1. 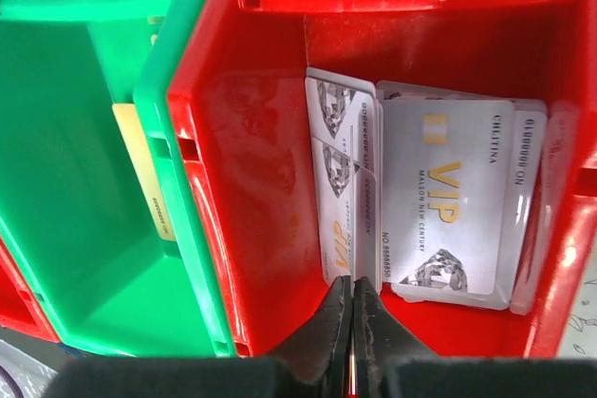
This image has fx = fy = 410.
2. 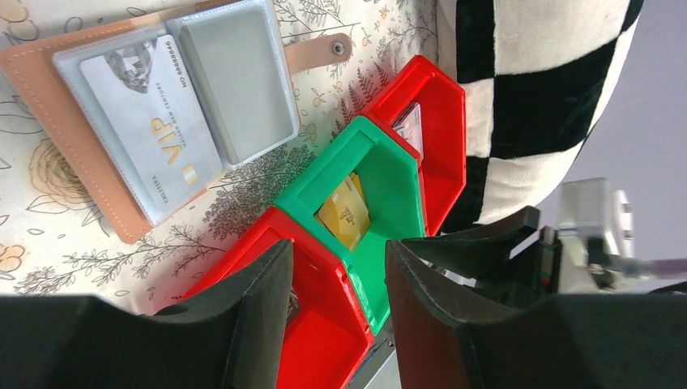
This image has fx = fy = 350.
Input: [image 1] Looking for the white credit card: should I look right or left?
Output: right
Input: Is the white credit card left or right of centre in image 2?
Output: left
